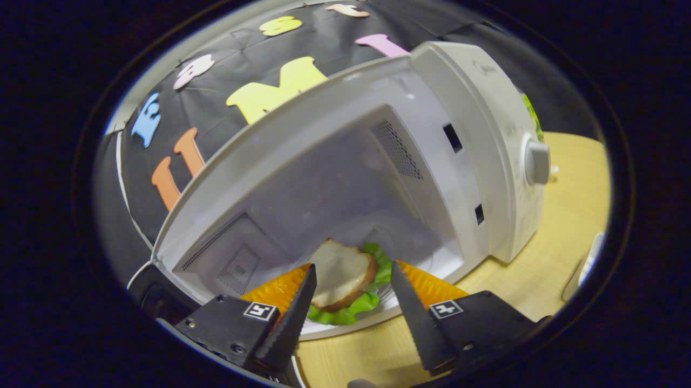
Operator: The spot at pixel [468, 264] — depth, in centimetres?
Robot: 13.9 centimetres
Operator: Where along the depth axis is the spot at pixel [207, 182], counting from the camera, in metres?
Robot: 0.079 metres
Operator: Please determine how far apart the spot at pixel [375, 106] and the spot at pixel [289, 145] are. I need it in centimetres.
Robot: 5.1 centimetres
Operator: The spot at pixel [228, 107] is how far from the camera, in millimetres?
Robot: 392 millimetres
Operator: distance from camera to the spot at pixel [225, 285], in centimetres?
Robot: 14.3 centimetres
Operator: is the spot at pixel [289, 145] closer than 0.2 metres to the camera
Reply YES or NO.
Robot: YES
